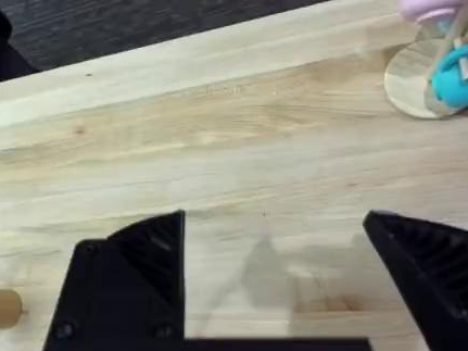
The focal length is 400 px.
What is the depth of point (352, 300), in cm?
44.9
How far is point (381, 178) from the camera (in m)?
0.467
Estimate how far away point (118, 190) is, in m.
0.581
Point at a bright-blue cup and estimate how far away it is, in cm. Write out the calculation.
Location: (457, 92)
Edges: (454, 50), (460, 106)
Size in the image = sqrt((460 - 454)^2 + (106 - 50)^2) = 56 px
Actual size ≈ 5.8 cm
Distance = focal length * actual size / size in the image = 400 * 5.8 / 56 = 41.4 cm
